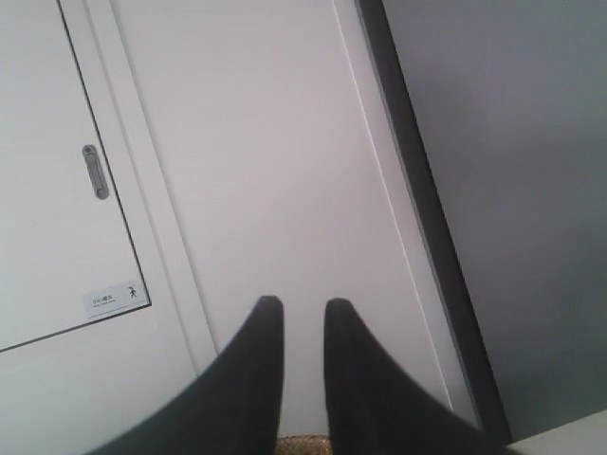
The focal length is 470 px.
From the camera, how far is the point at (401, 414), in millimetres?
Depth: 68 millimetres.

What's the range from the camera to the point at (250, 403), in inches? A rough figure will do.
It's about 3 inches away.

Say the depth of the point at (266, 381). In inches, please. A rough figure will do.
About 3 inches.

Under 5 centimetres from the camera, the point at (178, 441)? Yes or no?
No.

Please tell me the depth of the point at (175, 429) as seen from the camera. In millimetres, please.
The depth is 64 millimetres.

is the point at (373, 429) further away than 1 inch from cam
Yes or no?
Yes.

